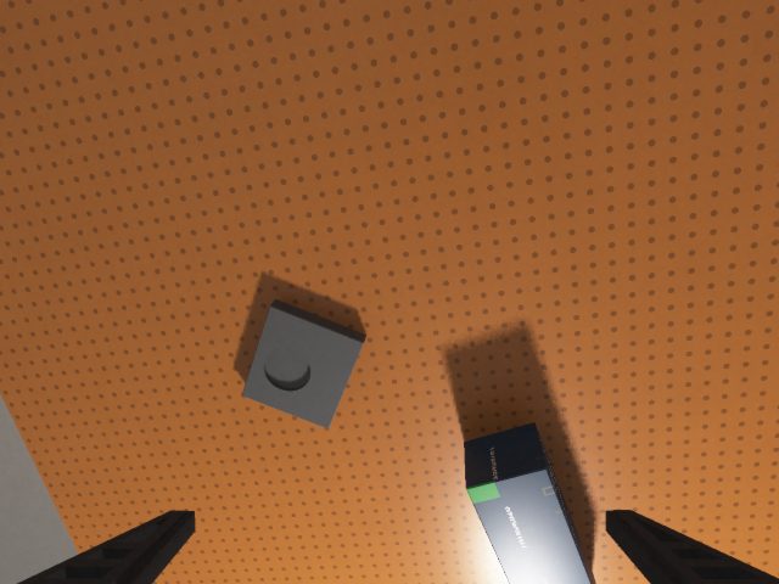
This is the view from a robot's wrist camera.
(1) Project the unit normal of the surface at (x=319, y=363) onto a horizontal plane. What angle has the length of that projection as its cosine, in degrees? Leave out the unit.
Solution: 90
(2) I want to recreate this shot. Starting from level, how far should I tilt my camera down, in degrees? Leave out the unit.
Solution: 68
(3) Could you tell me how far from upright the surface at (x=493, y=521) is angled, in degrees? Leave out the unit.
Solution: 90
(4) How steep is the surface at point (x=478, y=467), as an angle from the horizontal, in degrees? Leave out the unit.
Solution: 90
